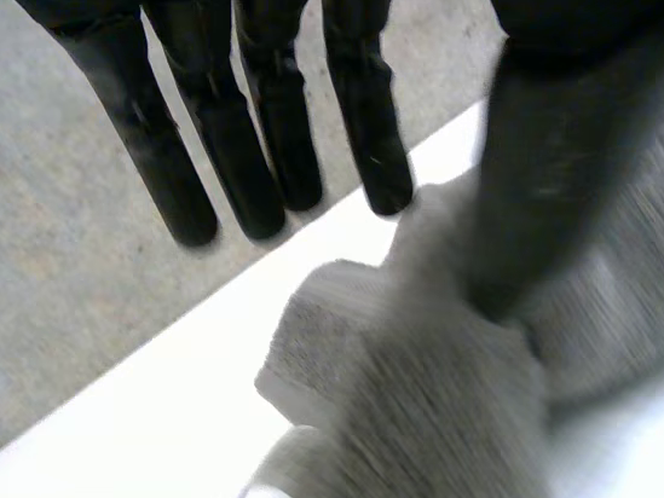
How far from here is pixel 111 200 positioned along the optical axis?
58.0 cm

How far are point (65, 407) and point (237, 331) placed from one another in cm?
23.7

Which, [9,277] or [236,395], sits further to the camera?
[9,277]

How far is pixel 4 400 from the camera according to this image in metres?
0.544

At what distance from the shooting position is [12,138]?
53.5 centimetres

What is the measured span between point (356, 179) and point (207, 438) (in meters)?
0.449

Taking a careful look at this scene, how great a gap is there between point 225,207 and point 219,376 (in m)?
0.262

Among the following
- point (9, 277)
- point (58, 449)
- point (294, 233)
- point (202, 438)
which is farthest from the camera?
point (294, 233)

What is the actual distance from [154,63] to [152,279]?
10.47 inches

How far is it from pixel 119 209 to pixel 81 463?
29.0cm

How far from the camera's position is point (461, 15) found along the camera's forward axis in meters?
0.784

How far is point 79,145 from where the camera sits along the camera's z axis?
562mm

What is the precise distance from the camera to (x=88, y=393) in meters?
0.557

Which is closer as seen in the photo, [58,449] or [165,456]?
[165,456]

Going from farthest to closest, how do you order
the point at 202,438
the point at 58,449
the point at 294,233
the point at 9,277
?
the point at 294,233, the point at 9,277, the point at 58,449, the point at 202,438

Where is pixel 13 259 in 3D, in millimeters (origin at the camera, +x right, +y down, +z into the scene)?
(-357, 12, 540)

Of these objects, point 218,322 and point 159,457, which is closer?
point 159,457

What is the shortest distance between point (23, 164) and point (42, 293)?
14.6 cm

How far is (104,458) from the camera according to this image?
41.7cm

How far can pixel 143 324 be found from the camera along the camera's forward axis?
0.602m

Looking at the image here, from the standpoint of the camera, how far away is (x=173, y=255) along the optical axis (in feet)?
2.012

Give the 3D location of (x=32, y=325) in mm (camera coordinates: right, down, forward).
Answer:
(-345, 89, 551)

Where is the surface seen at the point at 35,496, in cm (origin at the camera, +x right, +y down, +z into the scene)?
(-26.0, 21.8, 41.5)
